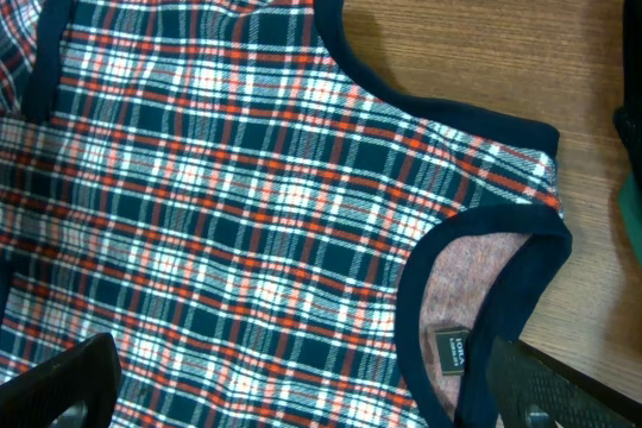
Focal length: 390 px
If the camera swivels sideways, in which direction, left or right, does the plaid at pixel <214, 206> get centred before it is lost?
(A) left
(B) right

A

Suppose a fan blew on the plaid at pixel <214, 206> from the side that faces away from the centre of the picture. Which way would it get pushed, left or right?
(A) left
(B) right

B

